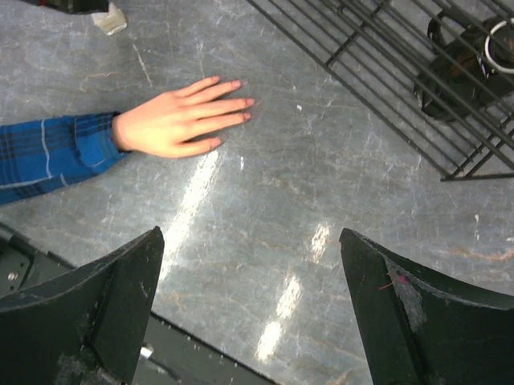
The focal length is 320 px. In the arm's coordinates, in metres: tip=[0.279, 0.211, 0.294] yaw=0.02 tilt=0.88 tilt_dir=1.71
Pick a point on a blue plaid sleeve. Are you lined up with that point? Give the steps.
Blue plaid sleeve: pixel (49, 154)
Going straight down, the gripper lands at: (282, 210)
Error right in the image ≈ -0.309 m
Error up in the image ≈ 0.076 m
Image right, in the arm's axes = (cos(yaw), sin(yaw)) = (cos(0.02), sin(0.02)) = (1.000, 0.020)
Image up, in the arm's axes = (-sin(yaw), cos(yaw)) = (-0.020, 1.000)
Move = error right · image right + error up · image up = -0.309 · (1.000, 0.020) + 0.076 · (-0.020, 1.000) = (-0.311, 0.070) m
Target = tip + move = (0.279, 0.211) + (-0.311, 0.070) = (-0.032, 0.281) m
Length of the move = √((-0.311)² + 0.070²) = 0.319 m
Lined up (within 0.02 m)? 0.319 ≥ 0.02, so no
